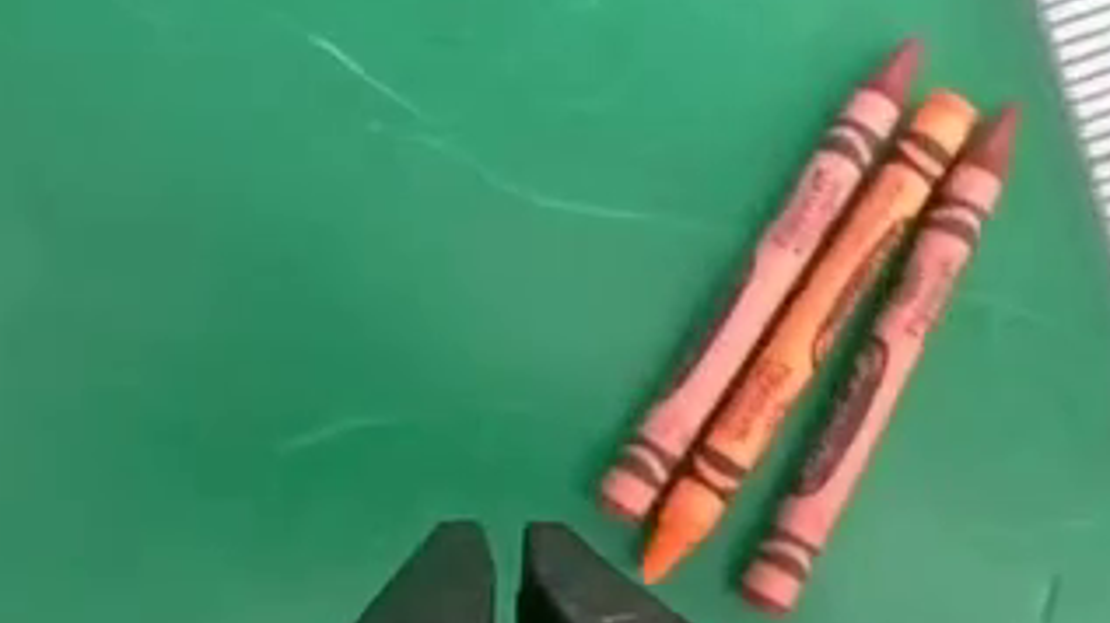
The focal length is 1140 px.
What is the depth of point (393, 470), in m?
0.19
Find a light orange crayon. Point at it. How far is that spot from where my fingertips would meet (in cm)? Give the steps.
Where the fingertips would meet: at (520, 586), depth ≈ 10.9 cm
Light orange crayon: at (961, 208), depth ≈ 18.3 cm
Forward = object depth − fingertip depth = 18.3 − 10.9 = 7.4 cm
Right of the fingertips ≈ 7.9 cm
Down from the fingertips ≈ -4.8 cm
Total distance = √(forward² + right² + down²) = √(7.4² + 7.9² + (-4.8)²) = 11.8 cm
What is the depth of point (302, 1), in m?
0.18
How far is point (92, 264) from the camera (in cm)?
18.3
